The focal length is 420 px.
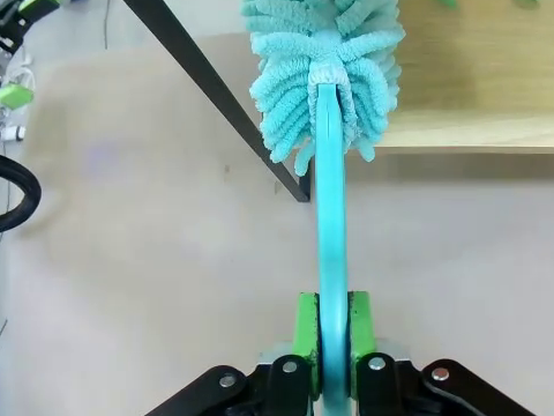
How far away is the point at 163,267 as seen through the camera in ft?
1.456

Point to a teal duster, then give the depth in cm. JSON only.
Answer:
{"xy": [322, 37], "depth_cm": 13.1}

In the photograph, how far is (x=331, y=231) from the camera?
5.07 inches

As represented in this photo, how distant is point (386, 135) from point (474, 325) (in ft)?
0.719

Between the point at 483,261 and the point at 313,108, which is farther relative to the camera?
the point at 483,261

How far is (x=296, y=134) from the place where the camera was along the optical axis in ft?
0.487

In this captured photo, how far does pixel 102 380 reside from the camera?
17.54 inches

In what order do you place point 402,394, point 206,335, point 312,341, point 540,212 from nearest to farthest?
point 402,394, point 312,341, point 540,212, point 206,335

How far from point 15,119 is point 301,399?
2.143ft

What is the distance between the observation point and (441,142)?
0.228m

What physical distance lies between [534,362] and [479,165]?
19.6 cm

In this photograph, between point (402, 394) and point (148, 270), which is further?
point (148, 270)

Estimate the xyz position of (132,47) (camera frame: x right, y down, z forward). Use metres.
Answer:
(-0.195, -0.211, 0.513)

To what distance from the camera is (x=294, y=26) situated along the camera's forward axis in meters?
0.134

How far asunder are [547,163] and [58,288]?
0.576 meters

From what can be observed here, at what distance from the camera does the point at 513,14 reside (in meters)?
0.226

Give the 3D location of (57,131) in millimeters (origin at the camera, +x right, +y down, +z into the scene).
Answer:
(-306, -104, 526)

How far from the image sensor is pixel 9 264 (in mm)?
516
